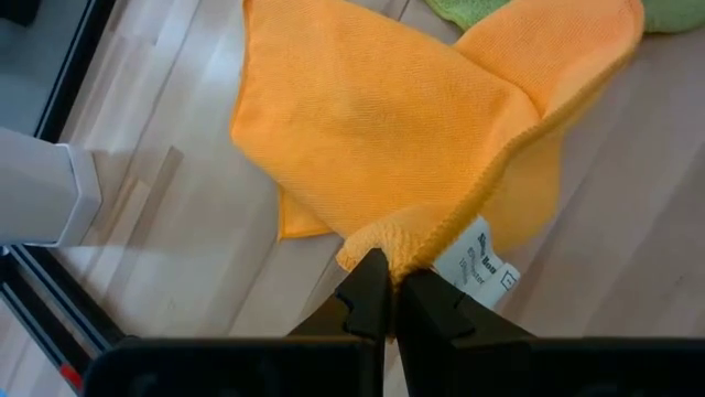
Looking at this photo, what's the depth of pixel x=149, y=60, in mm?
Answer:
398
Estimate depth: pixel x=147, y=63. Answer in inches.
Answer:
15.7
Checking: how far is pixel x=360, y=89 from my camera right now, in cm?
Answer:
28.2
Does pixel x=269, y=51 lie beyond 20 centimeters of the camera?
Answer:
yes
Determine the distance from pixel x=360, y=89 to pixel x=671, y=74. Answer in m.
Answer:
0.204
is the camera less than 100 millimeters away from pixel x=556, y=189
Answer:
no
